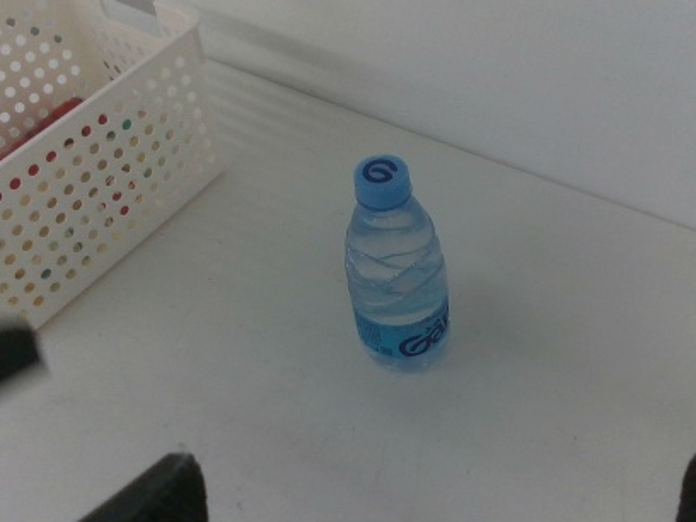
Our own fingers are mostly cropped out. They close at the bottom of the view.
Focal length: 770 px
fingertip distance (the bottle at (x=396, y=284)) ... 0.357 meters
